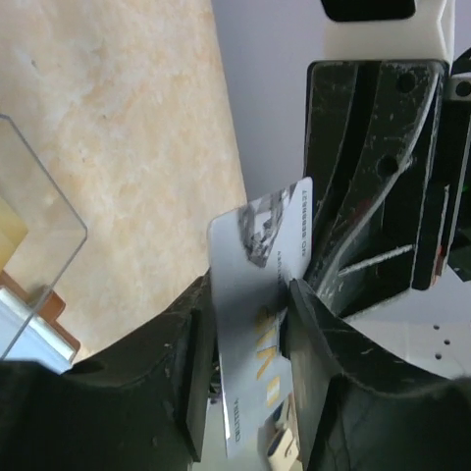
How far away is the card located at 260,235 from the hand's fingertips? Don't use digits.
Three centimetres
